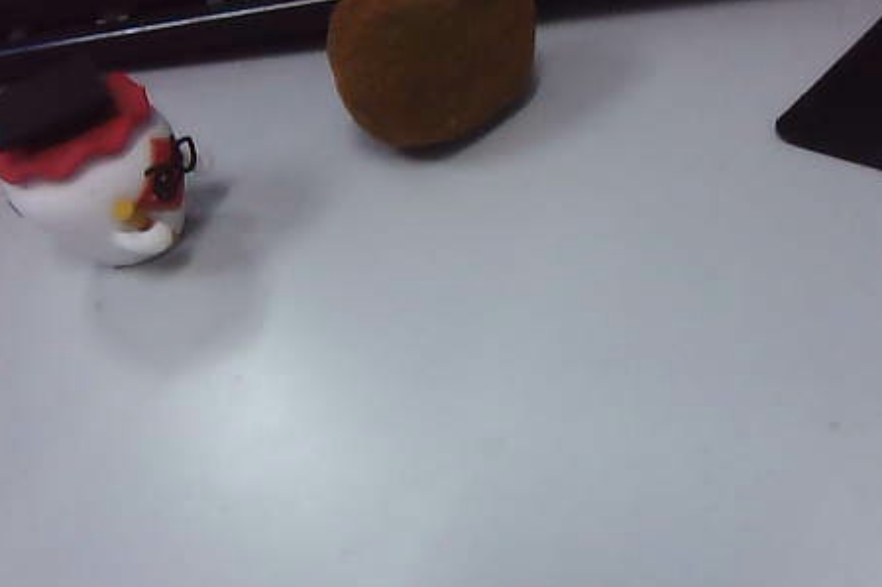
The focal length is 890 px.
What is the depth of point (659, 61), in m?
0.312
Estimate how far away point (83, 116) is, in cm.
25.9
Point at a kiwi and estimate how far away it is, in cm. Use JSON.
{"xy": [433, 32], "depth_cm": 27.5}
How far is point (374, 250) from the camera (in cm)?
27.7
